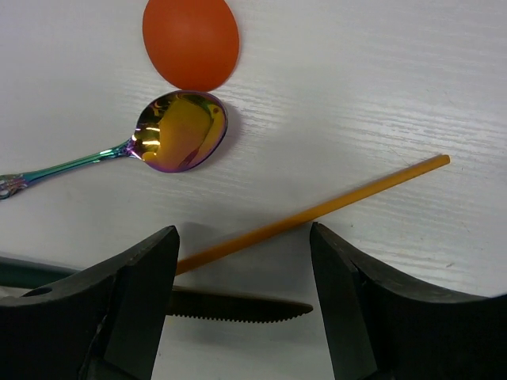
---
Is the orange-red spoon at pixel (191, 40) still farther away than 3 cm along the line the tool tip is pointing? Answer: Yes
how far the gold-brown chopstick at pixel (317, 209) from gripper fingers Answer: 4 cm
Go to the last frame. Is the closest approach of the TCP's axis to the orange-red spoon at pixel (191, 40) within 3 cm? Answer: No
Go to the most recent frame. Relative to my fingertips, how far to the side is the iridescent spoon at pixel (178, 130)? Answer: Left 3 cm
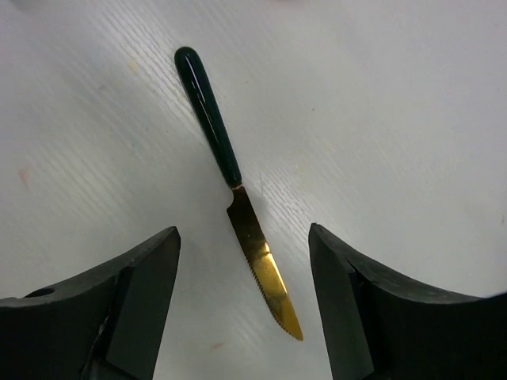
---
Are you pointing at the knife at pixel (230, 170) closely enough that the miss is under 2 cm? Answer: Yes
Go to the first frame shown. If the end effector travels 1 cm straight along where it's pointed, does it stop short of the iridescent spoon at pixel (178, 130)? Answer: Yes
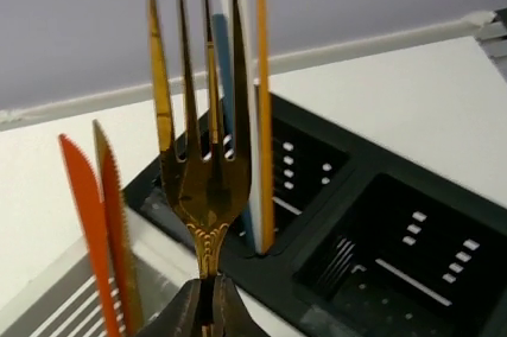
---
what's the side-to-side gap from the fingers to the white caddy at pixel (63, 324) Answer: Left 8 cm
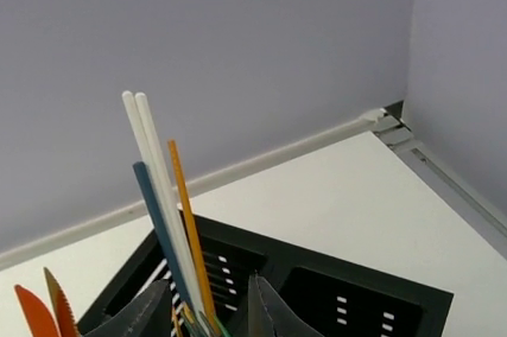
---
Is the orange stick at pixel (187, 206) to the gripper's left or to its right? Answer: Left
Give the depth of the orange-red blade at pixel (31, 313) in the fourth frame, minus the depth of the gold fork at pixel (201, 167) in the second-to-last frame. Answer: 10 cm
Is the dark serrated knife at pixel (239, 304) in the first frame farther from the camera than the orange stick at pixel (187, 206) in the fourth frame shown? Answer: No
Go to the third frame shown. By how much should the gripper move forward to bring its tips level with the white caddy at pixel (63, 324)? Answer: 3 cm
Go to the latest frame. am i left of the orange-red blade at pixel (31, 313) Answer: No
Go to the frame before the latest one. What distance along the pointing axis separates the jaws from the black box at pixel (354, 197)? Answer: 8 cm
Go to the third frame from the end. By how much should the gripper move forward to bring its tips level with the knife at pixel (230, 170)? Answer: 4 cm
